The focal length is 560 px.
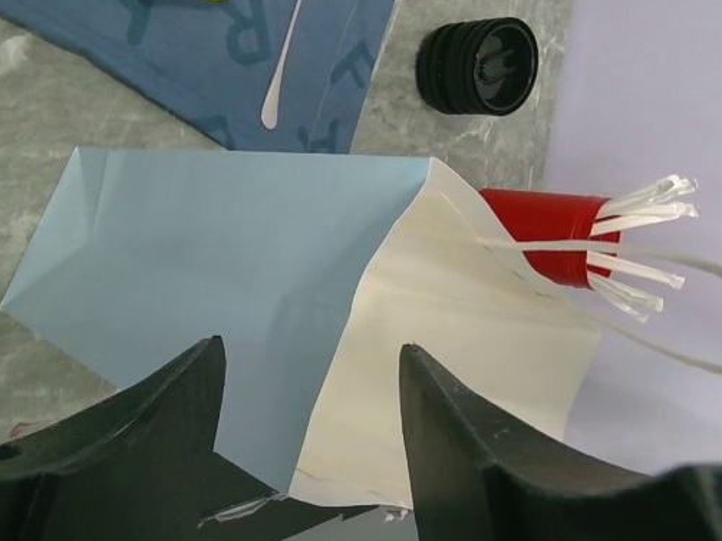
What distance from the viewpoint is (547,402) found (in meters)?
0.297

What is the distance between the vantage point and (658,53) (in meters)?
0.793

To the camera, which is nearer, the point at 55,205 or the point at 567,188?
the point at 55,205

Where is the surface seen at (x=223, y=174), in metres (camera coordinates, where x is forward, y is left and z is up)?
(0.240, 0.059, 0.041)

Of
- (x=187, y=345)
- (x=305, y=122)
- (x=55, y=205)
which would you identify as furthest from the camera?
(x=305, y=122)

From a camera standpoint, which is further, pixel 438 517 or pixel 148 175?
pixel 148 175

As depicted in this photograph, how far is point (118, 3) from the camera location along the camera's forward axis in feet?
1.141

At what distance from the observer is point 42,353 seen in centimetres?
35.0

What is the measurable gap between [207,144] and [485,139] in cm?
40.6

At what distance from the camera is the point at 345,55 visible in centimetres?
50.3

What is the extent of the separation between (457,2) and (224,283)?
1.732 ft

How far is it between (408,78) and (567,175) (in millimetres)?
383

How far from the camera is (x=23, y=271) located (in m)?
0.329

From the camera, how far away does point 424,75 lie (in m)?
0.580

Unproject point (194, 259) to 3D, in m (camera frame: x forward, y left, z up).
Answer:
(0.232, 0.070, 0.005)

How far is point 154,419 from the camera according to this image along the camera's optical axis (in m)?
0.091

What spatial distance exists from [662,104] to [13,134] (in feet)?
2.577

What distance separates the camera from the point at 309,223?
0.644 feet

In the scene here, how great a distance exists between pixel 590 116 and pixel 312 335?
2.616 feet

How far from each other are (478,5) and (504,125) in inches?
6.07

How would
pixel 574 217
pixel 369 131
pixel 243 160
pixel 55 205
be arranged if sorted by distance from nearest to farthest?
pixel 243 160, pixel 55 205, pixel 369 131, pixel 574 217

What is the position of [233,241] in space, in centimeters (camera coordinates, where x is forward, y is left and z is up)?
(22.0, 5.0, 1.1)

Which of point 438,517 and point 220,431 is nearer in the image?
point 438,517
